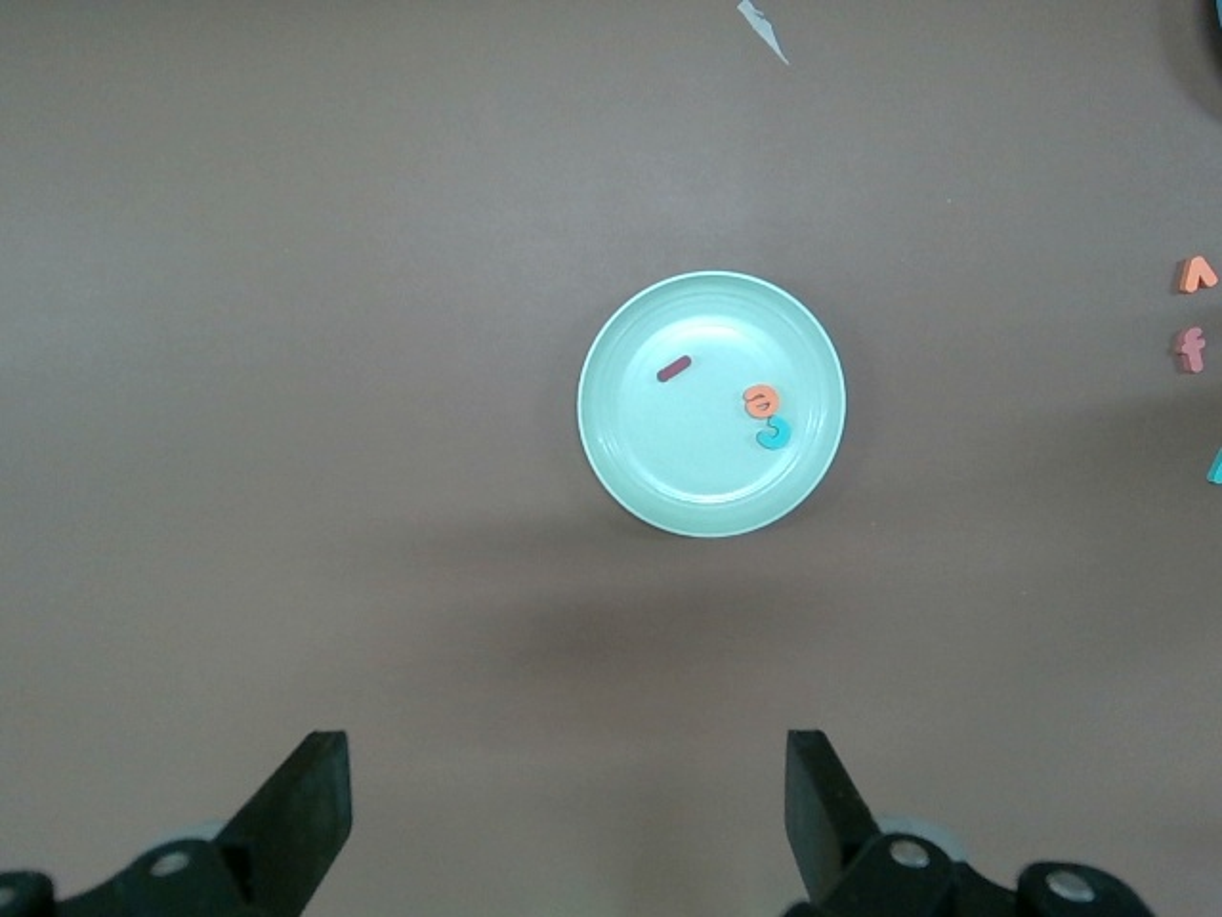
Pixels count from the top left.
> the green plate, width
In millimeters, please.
197 millimeters.
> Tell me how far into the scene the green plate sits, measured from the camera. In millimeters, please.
571 millimeters.
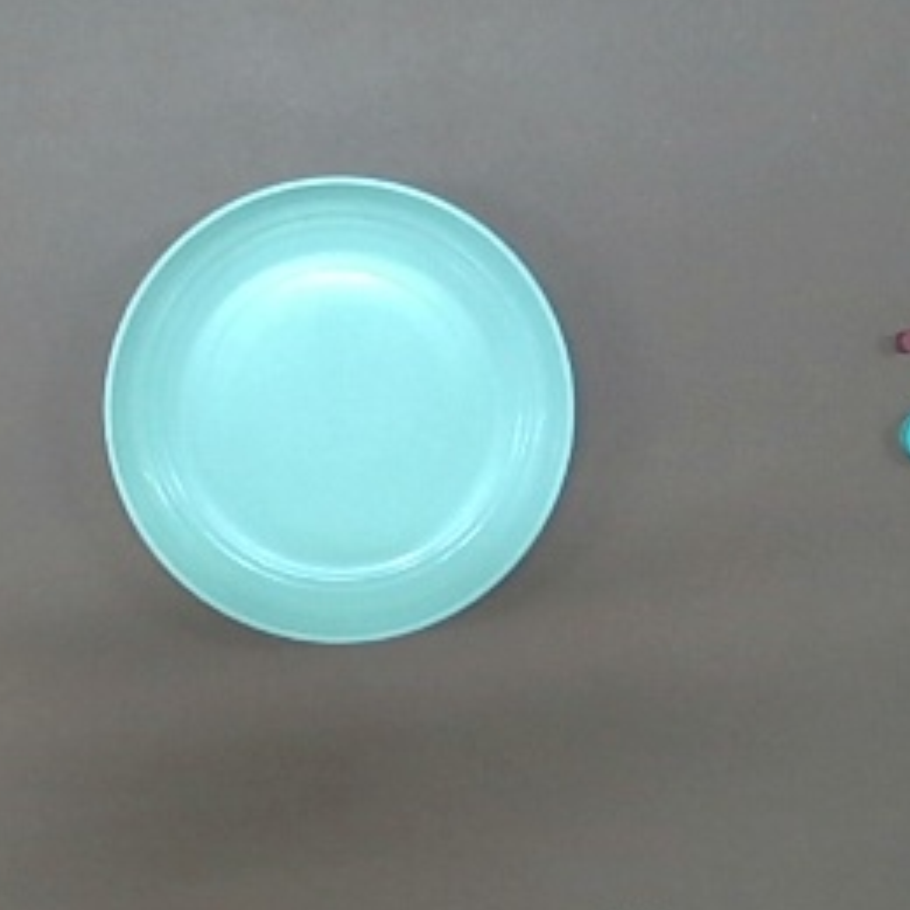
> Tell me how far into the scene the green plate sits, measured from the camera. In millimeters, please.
587 millimeters.
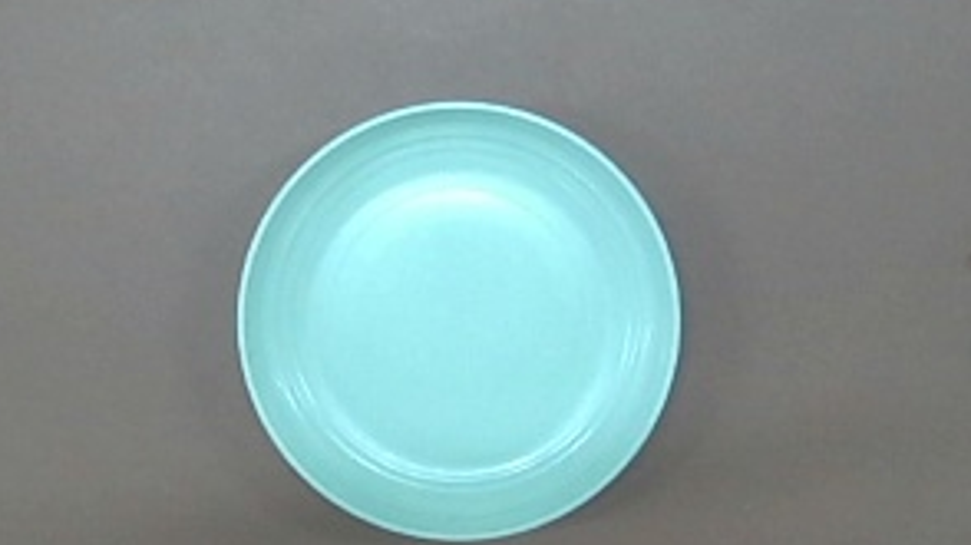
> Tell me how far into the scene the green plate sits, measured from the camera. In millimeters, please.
588 millimeters.
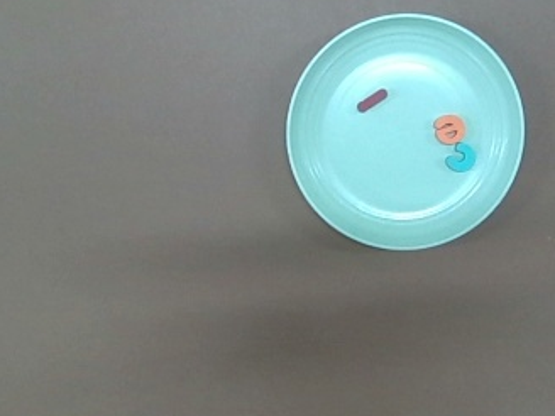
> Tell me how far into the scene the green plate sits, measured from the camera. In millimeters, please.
570 millimeters.
